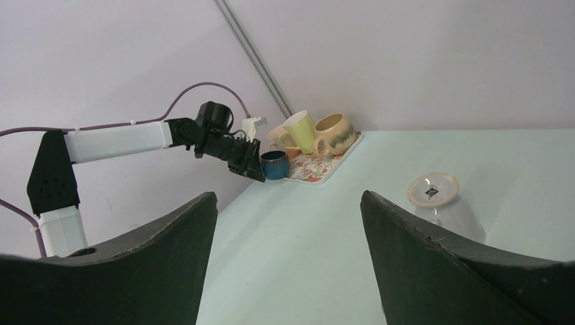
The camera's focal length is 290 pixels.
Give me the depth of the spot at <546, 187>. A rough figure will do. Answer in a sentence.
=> It's 41cm away.
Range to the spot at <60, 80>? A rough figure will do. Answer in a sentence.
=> Its depth is about 70cm.
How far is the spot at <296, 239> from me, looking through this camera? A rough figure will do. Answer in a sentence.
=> That's 60cm.
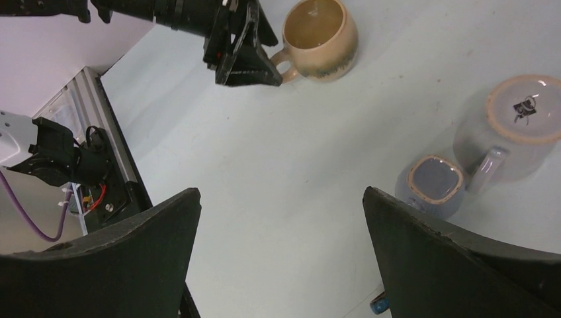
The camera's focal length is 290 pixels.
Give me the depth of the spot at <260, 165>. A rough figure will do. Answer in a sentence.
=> It's 43cm away.
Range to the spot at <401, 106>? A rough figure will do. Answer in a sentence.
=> Its depth is about 38cm.
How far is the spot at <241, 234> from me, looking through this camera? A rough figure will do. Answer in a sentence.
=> That's 41cm.
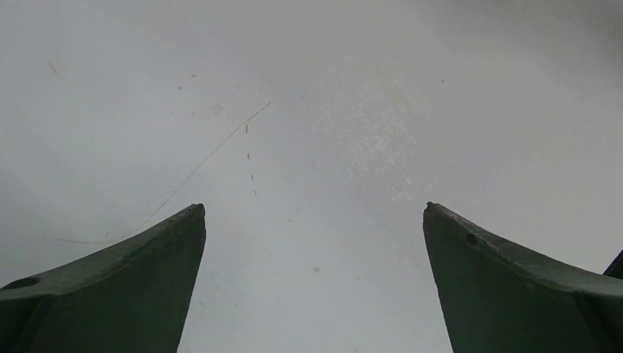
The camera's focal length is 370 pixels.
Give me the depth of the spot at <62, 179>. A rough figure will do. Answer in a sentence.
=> It's 24cm away.
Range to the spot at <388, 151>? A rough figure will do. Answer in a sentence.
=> Its depth is about 29cm.
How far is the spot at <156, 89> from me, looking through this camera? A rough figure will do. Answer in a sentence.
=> That's 25cm.
